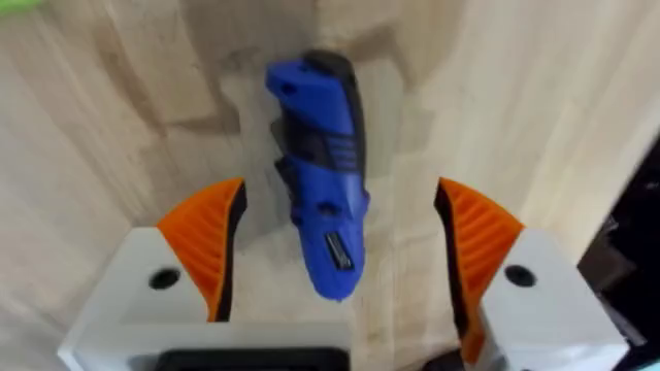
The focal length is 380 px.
Of the spot at pixel (299, 271) and the spot at pixel (196, 80), which has the smaller depth? Answer: The spot at pixel (196, 80)
So how much further back is the spot at pixel (40, 228) than the spot at pixel (198, 326), then? Answer: 129mm
Estimate depth: the spot at pixel (436, 284). Answer: 437mm
